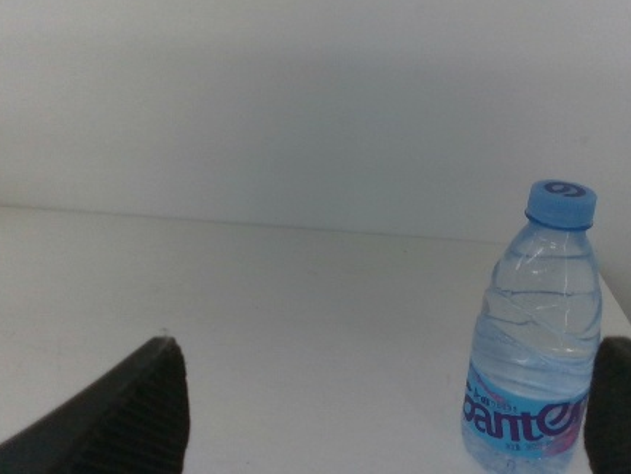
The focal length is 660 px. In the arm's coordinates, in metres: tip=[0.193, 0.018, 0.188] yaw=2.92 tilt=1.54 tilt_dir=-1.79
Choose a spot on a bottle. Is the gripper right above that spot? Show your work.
Bottle: pixel (537, 328)
Going straight down, the gripper lands: below the image
Offset right in the image ≈ 0.094 m
Offset up in the image ≈ 0.185 m
Image right, in the arm's axes = (cos(yaw), sin(yaw)) = (cos(2.92), sin(2.92)) = (-0.976, 0.220)
Image up, in the arm's axes = (-sin(yaw), cos(yaw)) = (-0.220, -0.976)
Move = offset right * image right + offset up * image up = 0.094 * (-0.976, 0.220) + 0.185 * (-0.220, -0.976) = (-0.132, -0.160) m
Goal = tip + move = (0.193, 0.018) + (-0.132, -0.160) = (0.061, -0.142) m
Distance to move = sqrt((-0.132)^2 + (-0.160)^2) = 0.207 m
Lined up (within 0.02 m)? 0.207 >= 0.02, so no
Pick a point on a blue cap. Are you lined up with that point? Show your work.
Blue cap: pixel (563, 201)
Going straight down, the gripper lands: below the image
Offset right in the image ≈ 0.095 m
Offset up in the image ≈ 0.194 m
Image right, in the arm's axes = (cos(yaw), sin(yaw)) = (cos(2.92), sin(2.92)) = (-0.976, 0.220)
Image up, in the arm's axes = (-sin(yaw), cos(yaw)) = (-0.220, -0.976)
Move = offset right * image right + offset up * image up = 0.095 * (-0.976, 0.220) + 0.194 * (-0.220, -0.976) = (-0.135, -0.168) m
Goal = tip + move = (0.193, 0.018) + (-0.135, -0.168) = (0.058, -0.150) m
Distance to move = sqrt((-0.135)^2 + (-0.168)^2) = 0.216 m
Lined up (within 0.02 m)? 0.216 >= 0.02, so no
